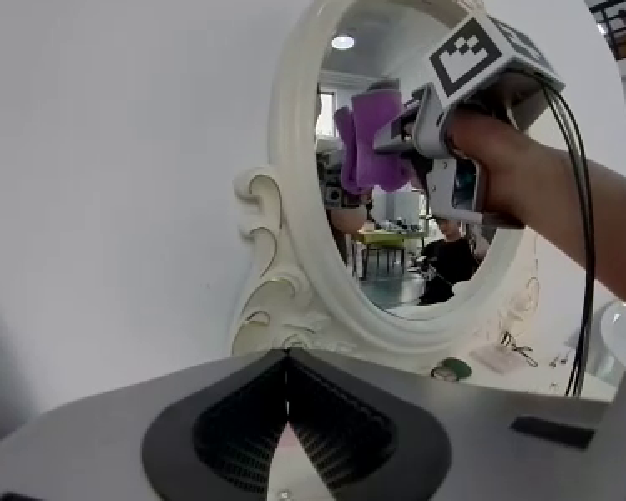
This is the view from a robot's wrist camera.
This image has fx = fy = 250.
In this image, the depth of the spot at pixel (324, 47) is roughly 26 cm.
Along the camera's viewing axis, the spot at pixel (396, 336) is 37 cm out.
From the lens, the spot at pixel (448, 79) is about 15 cm away.
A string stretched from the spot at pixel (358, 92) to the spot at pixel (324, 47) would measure 7 cm.
